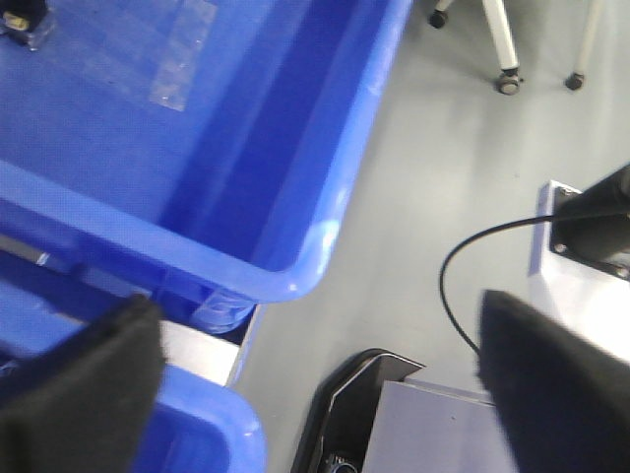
nearer of the spot at pixel column 400, row 100 and the spot at pixel column 79, row 312	the spot at pixel column 79, row 312
can see the plain grey floor	yes
measured depth of the spot at pixel column 435, row 67	1510 mm
